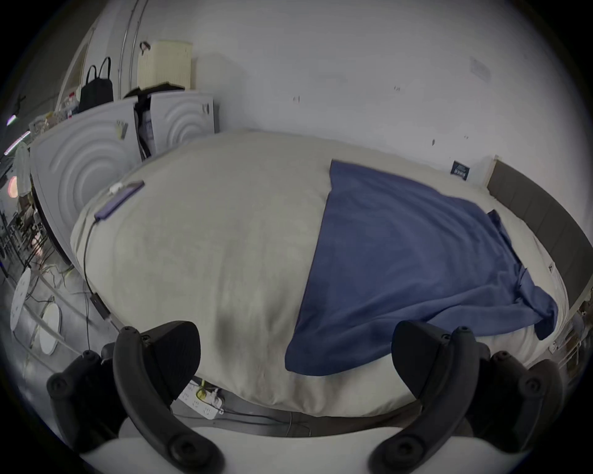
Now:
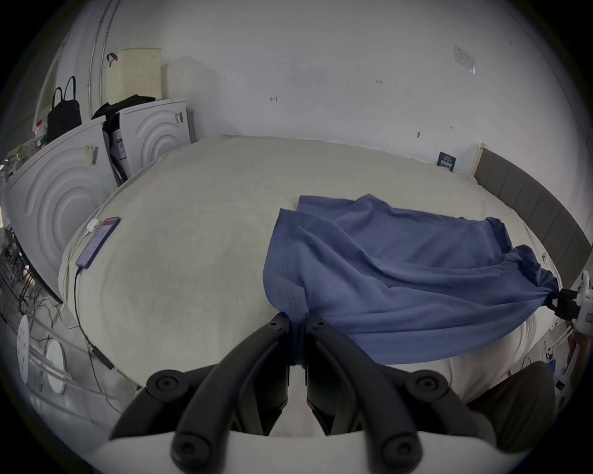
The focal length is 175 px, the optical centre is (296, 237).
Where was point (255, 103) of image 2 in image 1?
[278, 102]
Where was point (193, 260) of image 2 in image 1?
[210, 210]
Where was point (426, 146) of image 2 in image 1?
[440, 155]
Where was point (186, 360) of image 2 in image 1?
[184, 284]
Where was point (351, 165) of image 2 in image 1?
[364, 160]
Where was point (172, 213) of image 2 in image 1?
[195, 179]
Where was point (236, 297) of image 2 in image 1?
[244, 236]
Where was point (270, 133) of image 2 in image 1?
[291, 131]
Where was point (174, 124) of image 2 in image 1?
[200, 114]
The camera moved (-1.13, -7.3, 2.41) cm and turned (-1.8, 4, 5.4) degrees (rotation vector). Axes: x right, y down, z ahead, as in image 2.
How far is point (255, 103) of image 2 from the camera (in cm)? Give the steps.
In image 1: (278, 102)
Lens distortion: too large to triangulate
Depth ≈ 90.9 cm
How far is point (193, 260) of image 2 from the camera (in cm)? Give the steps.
In image 1: (210, 210)
Lens distortion: too large to triangulate
Depth ≈ 22.9 cm
